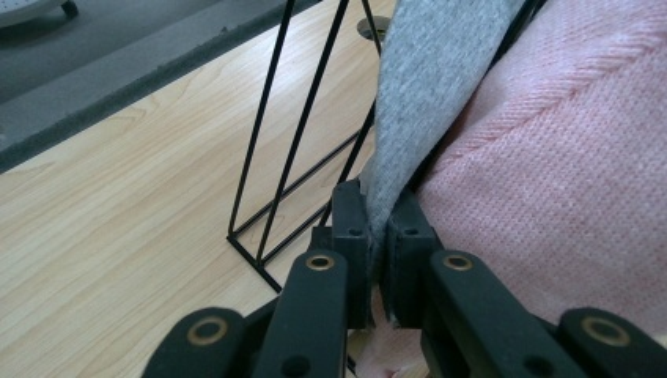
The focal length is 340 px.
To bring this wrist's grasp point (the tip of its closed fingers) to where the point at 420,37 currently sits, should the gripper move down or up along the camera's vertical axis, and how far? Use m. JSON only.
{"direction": "up", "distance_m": 0.045}

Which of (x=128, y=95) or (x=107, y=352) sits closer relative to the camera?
(x=107, y=352)

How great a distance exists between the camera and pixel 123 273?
228 millimetres

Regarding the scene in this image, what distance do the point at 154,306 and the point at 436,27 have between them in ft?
0.74

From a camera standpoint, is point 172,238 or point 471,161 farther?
point 172,238

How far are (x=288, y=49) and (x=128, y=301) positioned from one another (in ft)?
0.90

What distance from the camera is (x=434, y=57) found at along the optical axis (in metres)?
0.08

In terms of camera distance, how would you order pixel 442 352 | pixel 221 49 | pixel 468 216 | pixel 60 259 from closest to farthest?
1. pixel 442 352
2. pixel 468 216
3. pixel 60 259
4. pixel 221 49

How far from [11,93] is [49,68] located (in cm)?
14.4

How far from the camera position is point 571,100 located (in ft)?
0.26

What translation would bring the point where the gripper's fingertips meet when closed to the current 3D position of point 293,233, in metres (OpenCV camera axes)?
(-0.039, 0.024, 0.130)

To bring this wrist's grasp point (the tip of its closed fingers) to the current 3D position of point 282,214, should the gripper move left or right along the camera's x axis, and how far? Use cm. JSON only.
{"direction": "left", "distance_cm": 4.8}

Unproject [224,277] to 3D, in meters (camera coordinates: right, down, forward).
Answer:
(-0.074, 0.059, 0.228)

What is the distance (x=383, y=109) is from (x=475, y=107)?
0.91 inches

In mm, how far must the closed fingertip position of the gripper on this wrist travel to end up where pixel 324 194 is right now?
152

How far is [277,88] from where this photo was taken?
1.072ft

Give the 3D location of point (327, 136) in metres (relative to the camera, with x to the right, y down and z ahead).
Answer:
(-0.005, -0.046, 0.297)

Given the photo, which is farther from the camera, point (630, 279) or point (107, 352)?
point (107, 352)

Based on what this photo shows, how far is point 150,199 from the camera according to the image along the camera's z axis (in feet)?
0.85

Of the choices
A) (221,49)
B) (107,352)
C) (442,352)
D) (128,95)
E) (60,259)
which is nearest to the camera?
(442,352)

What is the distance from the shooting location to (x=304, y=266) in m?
0.07

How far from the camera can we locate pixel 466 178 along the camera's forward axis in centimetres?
9.0

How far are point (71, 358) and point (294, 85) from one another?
0.872ft

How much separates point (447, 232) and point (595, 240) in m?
0.04

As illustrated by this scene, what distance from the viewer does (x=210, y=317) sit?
6.0 cm

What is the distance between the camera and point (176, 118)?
30.3cm

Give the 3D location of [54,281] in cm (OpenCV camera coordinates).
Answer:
(-18.5, 6.1, 22.4)
